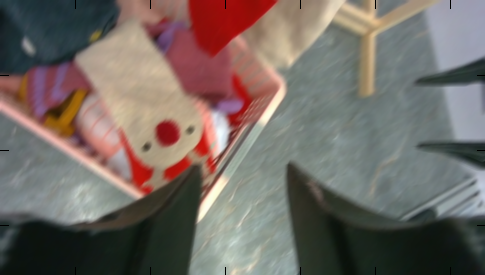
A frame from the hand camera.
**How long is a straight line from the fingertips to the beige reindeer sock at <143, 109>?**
About 12.2 cm.

